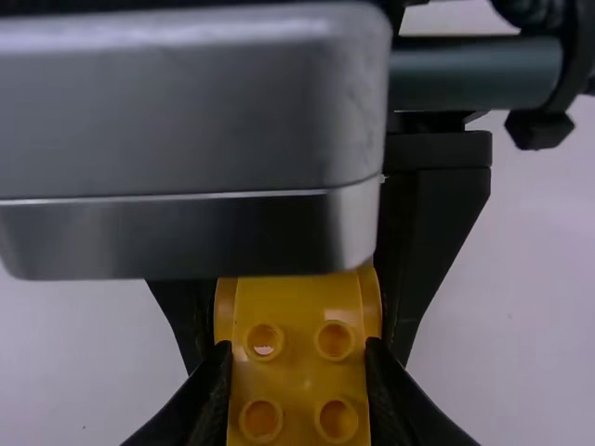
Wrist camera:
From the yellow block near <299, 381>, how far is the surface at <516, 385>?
98 mm or so.
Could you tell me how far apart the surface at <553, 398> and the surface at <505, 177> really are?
Looks like 97 mm.
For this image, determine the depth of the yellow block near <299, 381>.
Roughly 85 mm from the viewpoint.
